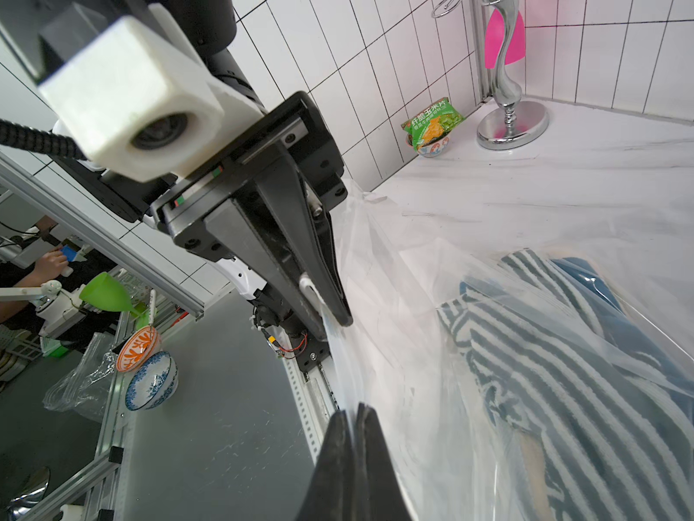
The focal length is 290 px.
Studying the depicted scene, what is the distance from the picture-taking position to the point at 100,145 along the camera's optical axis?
0.073 m

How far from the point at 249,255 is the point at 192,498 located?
544 mm

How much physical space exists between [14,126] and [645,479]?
474mm

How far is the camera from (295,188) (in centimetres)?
14.5

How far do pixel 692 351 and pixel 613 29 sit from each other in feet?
1.791

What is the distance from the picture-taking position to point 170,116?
0.271 ft

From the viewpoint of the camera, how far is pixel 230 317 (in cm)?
73.8

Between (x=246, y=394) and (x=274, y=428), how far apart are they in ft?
0.341

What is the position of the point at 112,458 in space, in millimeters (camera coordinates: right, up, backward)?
(-473, -374, -599)

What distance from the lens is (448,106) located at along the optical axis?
71.5cm

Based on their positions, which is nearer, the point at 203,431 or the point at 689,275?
the point at 689,275

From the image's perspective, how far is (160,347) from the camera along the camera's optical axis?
2.500 ft

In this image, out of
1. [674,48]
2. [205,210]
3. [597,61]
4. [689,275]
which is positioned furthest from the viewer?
[597,61]

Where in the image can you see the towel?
(579,396)

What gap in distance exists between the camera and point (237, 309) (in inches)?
29.42

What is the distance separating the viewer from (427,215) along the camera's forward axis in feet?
2.145

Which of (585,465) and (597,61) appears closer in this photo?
(585,465)

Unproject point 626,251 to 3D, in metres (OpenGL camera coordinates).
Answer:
(0.421, 0.013, -0.427)
